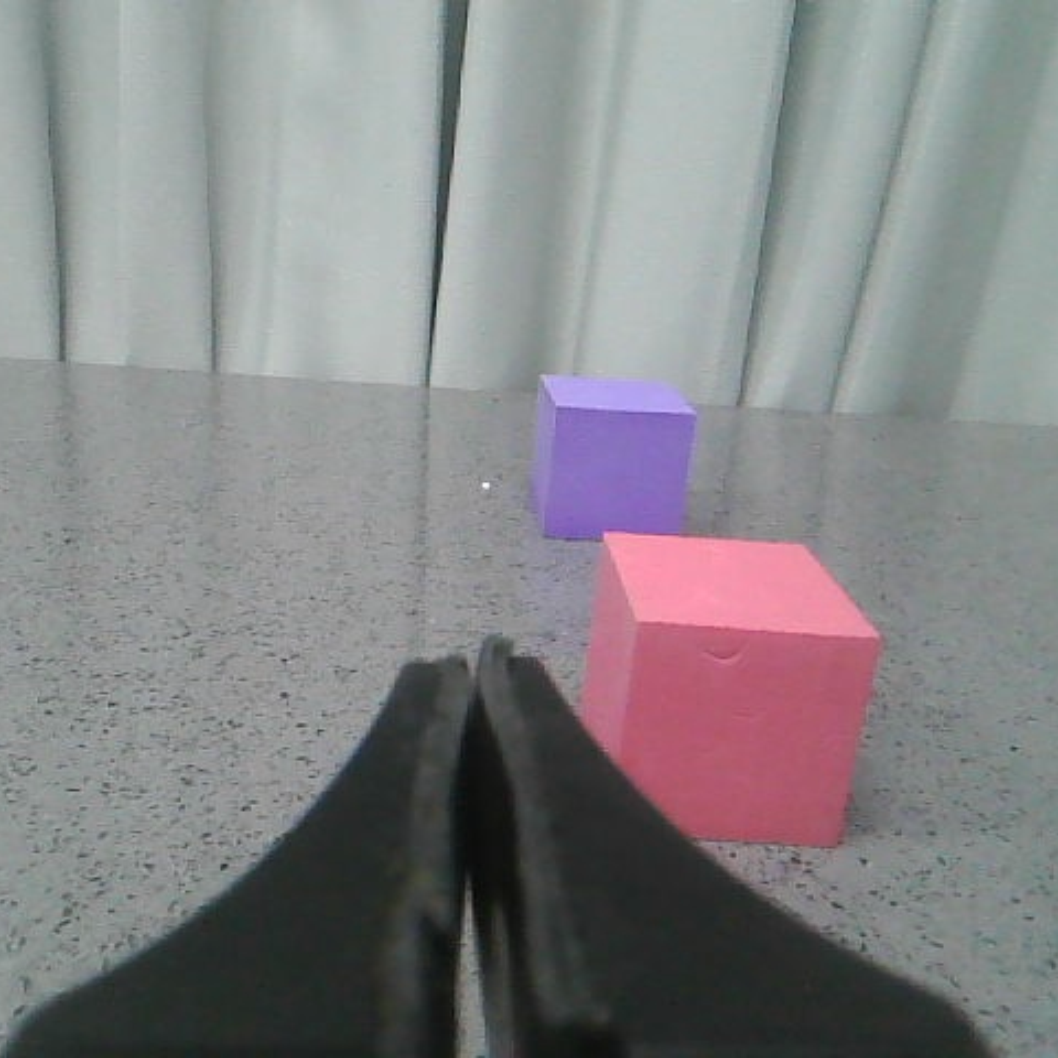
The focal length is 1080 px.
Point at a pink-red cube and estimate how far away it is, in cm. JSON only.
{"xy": [728, 666], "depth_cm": 26.1}
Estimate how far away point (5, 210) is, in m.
0.678
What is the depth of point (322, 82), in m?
0.665
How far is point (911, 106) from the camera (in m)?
0.685
